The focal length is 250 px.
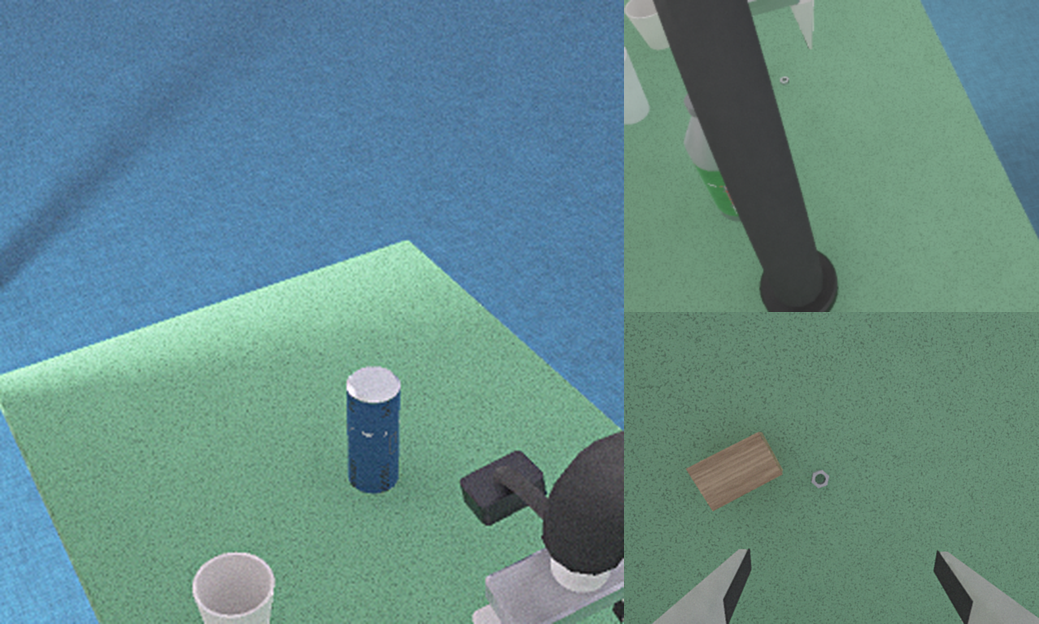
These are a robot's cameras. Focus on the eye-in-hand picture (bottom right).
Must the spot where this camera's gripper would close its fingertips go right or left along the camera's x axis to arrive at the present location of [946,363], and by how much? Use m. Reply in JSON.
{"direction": "right", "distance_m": 0.092}

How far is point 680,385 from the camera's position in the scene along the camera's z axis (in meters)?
0.18

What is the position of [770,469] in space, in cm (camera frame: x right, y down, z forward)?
(-4.2, 0.1, 17.1)

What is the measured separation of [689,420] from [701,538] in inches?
3.56

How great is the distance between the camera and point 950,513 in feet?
0.77

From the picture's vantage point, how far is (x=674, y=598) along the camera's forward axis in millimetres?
197

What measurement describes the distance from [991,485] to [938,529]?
66mm

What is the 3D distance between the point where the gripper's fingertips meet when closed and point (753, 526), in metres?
0.10

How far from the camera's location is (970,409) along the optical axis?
22.4cm

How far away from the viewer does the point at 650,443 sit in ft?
0.59

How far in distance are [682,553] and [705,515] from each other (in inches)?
1.36

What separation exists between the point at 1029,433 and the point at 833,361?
198mm

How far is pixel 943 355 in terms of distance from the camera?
213 millimetres

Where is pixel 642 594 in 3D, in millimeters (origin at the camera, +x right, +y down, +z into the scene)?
(-144, 96, 192)

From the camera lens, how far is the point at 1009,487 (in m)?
0.24

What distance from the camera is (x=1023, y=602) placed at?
262mm

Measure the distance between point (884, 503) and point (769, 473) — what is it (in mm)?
105

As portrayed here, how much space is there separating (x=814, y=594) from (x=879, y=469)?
12.2 cm

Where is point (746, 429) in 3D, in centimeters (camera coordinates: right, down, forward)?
(-6.4, -2.9, 19.1)

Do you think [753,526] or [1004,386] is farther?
[1004,386]

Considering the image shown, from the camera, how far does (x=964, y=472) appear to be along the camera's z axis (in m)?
0.23

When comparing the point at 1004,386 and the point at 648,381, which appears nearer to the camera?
the point at 648,381

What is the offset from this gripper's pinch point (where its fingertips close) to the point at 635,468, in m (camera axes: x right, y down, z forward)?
(-0.147, -0.046, 0.053)
